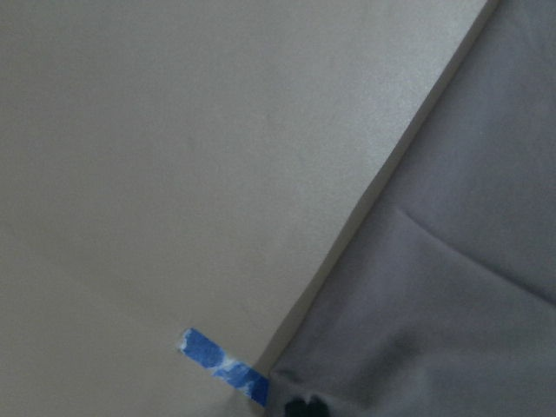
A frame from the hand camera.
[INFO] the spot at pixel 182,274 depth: 16.3 cm
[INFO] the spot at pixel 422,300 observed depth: 18.9 cm
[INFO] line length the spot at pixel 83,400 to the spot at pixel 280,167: 12.0 cm
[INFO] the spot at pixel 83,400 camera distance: 15.2 cm
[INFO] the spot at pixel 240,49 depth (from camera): 17.1 cm
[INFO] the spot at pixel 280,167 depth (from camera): 17.5 cm
